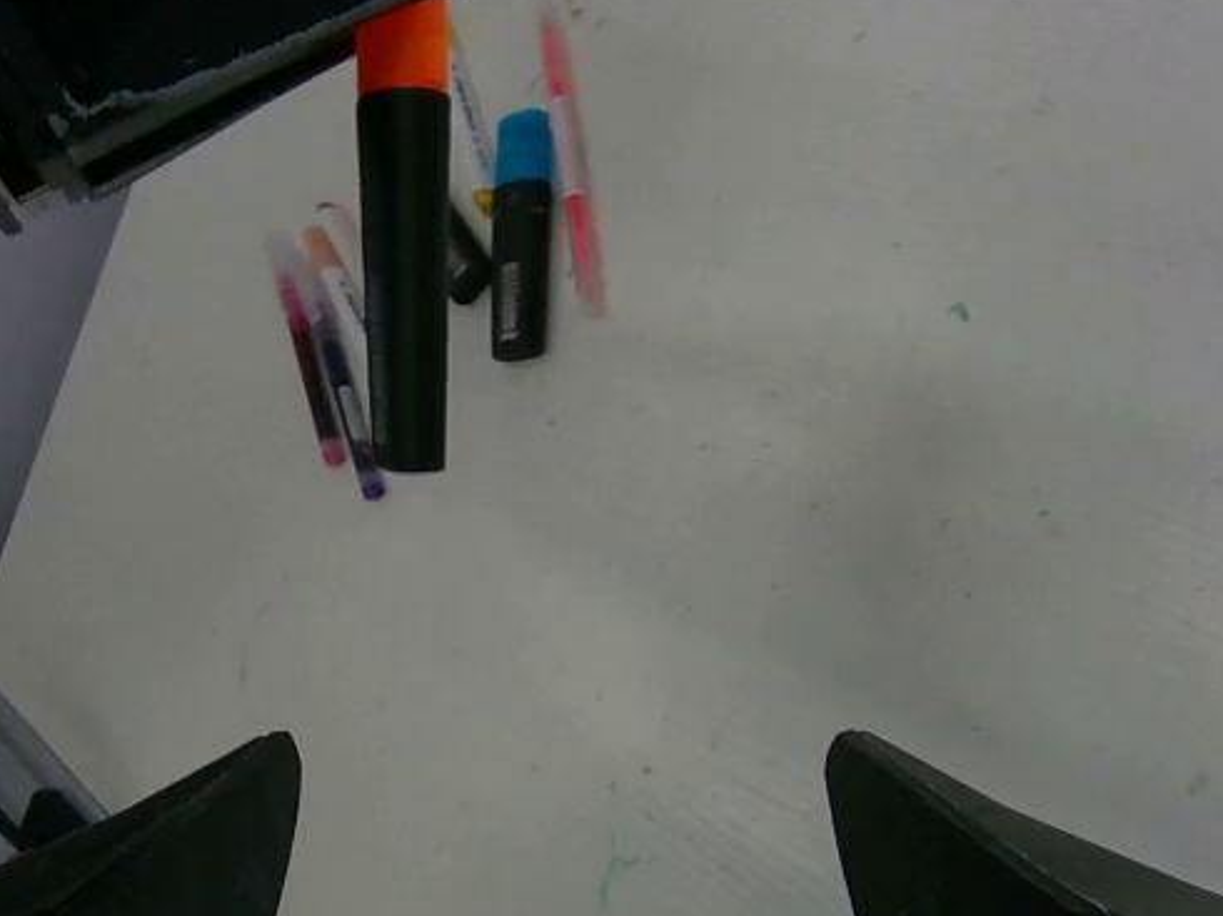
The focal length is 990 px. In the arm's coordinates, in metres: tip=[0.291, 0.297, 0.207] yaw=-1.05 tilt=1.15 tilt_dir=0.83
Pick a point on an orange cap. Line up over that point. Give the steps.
Orange cap: at (405, 51)
Spot straight below the gripper: (914, 744)
Gap right in the image ≈ -0.030 m
Gap up in the image ≈ 0.123 m
Image right, in the arm's axes = (cos(yaw), sin(yaw)) = (cos(-1.05), sin(-1.05)) = (0.498, -0.867)
Image up, in the arm's axes = (-sin(yaw), cos(yaw)) = (0.867, 0.498)
Move = gap right * image right + gap up * image up = -0.030 * (0.498, -0.867) + 0.123 * (0.867, 0.498) = (0.092, 0.087) m
Goal = tip + move = (0.291, 0.297) + (0.092, 0.087) = (0.383, 0.384) m
Length of the move = sqrt(0.092^2 + 0.087^2) = 0.127 m
Lined up before moving (within 0.02 m)? 0.127 >= 0.02, so no
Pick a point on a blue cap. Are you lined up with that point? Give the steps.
Blue cap: at (527, 131)
Spot straight below the gripper: (914, 744)
Gap right in the image ≈ -0.136 m
Gap up in the image ≈ 0.255 m
Image right, in the arm's axes = (cos(yaw), sin(yaw)) = (cos(-1.05), sin(-1.05)) = (0.498, -0.867)
Image up, in the arm's axes = (-sin(yaw), cos(yaw)) = (0.867, 0.498)
Move = gap right * image right + gap up * image up = -0.136 * (0.498, -0.867) + 0.255 * (0.867, 0.498) = (0.153, 0.245) m
Goal = tip + move = (0.291, 0.297) + (0.153, 0.245) = (0.444, 0.542) m
Length of the move = sqrt(0.153^2 + 0.245^2) = 0.289 m
Lined up (within 0.02 m)? 0.289 >= 0.02, so no
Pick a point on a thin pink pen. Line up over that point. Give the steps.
Thin pink pen: at (555, 46)
Spot straight below the gripper: (914, 744)
Gap right in the image ≈ -0.131 m
Gap up in the image ≈ 0.302 m
Image right, in the arm's axes = (cos(yaw), sin(yaw)) = (cos(-1.05), sin(-1.05)) = (0.498, -0.867)
Image up, in the arm's axes = (-sin(yaw), cos(yaw)) = (0.867, 0.498)
Move = gap right * image right + gap up * image up = -0.131 * (0.498, -0.867) + 0.302 * (0.867, 0.498) = (0.197, 0.264) m
Goal = tip + move = (0.291, 0.297) + (0.197, 0.264) = (0.488, 0.561) m
Length of the move = sqrt(0.197^2 + 0.264^2) = 0.329 m
Lined up before moving (within 0.02 m)? 0.329 >= 0.02, so no
